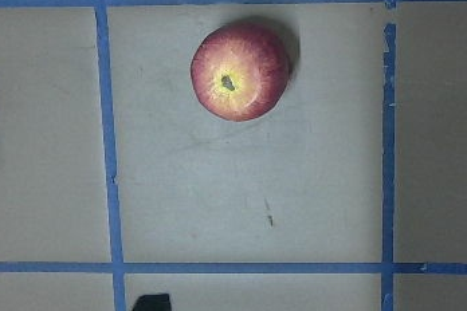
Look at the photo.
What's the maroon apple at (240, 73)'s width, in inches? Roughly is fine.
Roughly 3 in.

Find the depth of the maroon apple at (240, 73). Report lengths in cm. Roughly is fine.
The camera is 46 cm from the maroon apple at (240, 73).

